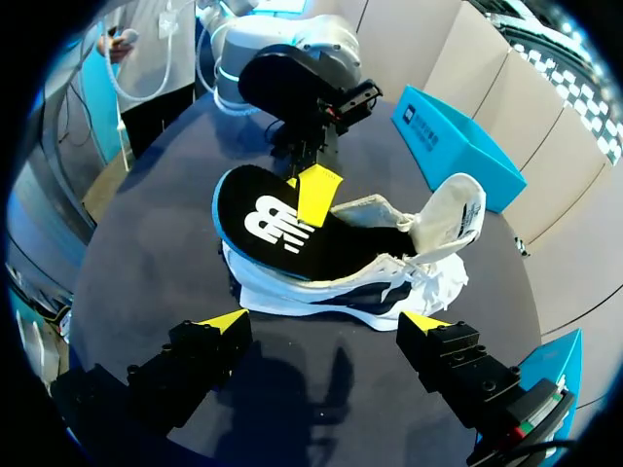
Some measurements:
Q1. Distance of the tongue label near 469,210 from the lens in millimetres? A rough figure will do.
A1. 118 mm

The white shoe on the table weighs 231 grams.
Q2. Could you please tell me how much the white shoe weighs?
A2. The white shoe weighs 231 grams.

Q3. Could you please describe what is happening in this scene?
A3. A robot arm with a black gripper and yellow fingertips is holding a dark insole with a white logo over a white shoe on a dark table. Another gripper's two yellow-tipped jaws are visible in the foreground. Blue boxes and pale panels can be seen around the table.

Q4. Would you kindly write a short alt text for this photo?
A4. A robotic gripper holds a black insole with a white logo above a white shoe on a dark table.

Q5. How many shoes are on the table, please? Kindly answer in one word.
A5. One

